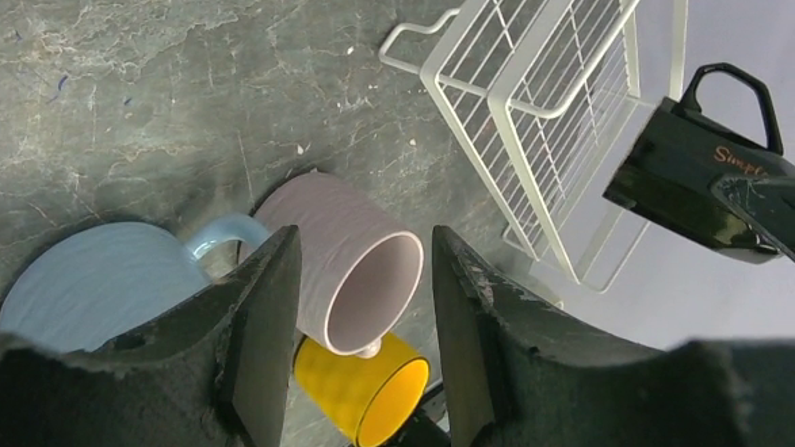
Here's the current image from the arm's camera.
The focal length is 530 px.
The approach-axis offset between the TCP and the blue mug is 1.4 inches.
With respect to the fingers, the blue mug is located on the left.
